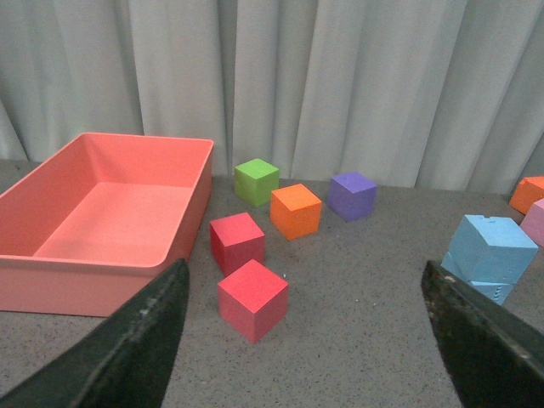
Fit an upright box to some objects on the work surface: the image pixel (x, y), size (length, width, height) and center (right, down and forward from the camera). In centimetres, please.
1. pink cube: [252, 299]; [6.1, 5.8, 5.9]; [-2.2, 11.9, 39.8] cm

